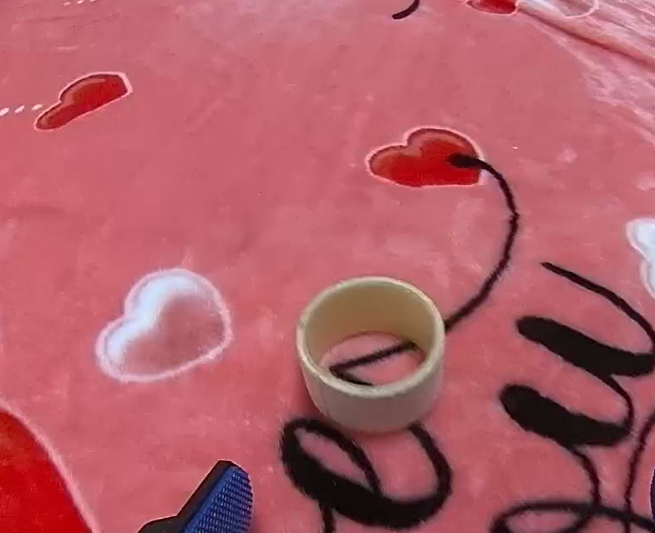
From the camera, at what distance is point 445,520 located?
127 mm

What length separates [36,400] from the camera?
0.156 metres

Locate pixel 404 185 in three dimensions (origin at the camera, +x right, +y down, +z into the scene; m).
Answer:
(0.031, -0.034, 0.210)

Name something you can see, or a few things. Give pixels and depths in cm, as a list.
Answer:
- pink blanket (284, 192): 21.0 cm
- cream tape core (370, 362): 15.9 cm

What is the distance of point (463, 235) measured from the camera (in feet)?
0.627

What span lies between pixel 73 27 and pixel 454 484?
42.6 cm

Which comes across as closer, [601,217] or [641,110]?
[601,217]

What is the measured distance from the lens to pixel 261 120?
244mm

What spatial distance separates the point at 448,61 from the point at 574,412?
0.705 ft

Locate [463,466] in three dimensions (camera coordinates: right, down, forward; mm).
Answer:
(38, 58, 137)

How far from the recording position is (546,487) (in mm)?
131

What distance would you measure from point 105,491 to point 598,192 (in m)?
0.227

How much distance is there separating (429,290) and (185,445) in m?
0.096

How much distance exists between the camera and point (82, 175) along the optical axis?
0.747 ft

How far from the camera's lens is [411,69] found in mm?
273

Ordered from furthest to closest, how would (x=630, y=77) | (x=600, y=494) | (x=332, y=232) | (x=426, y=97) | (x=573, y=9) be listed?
(x=573, y=9)
(x=630, y=77)
(x=426, y=97)
(x=332, y=232)
(x=600, y=494)

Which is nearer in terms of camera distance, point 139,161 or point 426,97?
point 139,161

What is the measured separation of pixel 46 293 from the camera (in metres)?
0.185
